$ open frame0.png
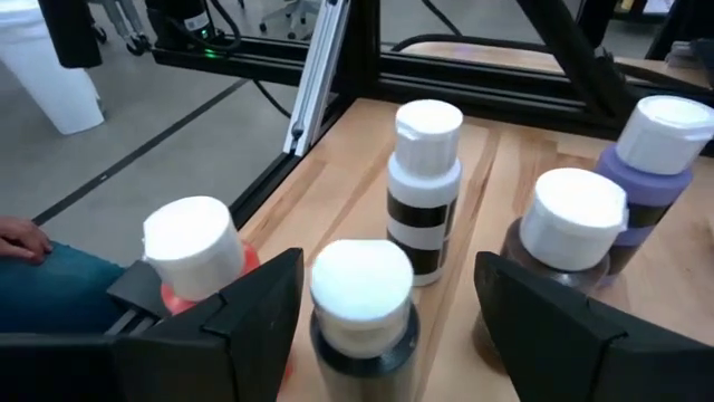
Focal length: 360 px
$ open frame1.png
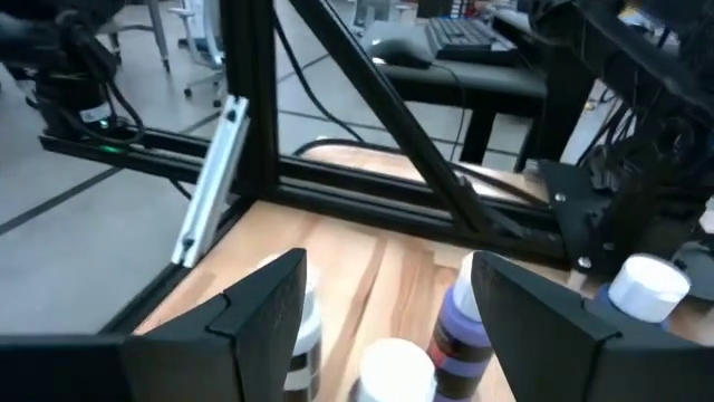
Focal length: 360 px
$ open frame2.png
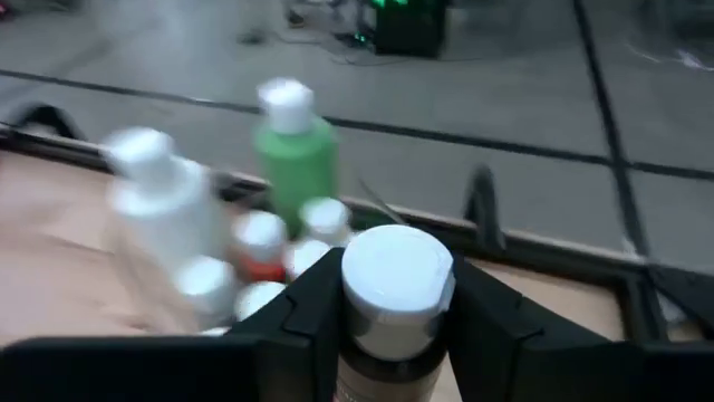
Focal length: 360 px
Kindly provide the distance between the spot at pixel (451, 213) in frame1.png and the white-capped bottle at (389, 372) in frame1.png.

Just about 22.3 centimetres.

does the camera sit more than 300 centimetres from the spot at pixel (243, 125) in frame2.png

no

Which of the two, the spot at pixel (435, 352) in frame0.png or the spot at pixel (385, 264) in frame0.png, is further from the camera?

The spot at pixel (435, 352) in frame0.png, I'd say.

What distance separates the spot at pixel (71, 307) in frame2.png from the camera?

Somewhere near 30.9 centimetres.

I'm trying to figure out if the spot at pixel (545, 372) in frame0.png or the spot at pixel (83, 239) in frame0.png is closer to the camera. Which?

the spot at pixel (545, 372) in frame0.png

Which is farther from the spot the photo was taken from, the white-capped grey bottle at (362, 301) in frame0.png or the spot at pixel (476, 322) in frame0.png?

The more distant is the spot at pixel (476, 322) in frame0.png.

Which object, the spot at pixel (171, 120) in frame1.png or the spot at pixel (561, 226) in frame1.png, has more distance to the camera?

That would be the spot at pixel (171, 120) in frame1.png.

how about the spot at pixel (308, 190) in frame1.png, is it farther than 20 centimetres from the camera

yes

